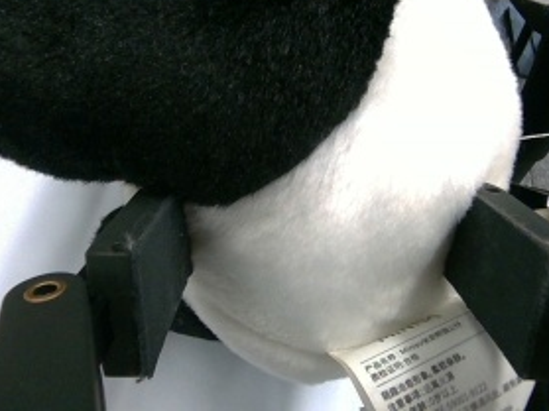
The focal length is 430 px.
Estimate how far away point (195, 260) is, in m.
0.096
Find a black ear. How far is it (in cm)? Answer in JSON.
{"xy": [164, 69], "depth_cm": 8.3}
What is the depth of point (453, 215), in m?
0.089
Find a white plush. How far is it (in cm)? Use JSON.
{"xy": [317, 254], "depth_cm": 10.1}
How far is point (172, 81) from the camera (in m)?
0.083
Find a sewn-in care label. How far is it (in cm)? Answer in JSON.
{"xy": [437, 366], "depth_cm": 8.9}
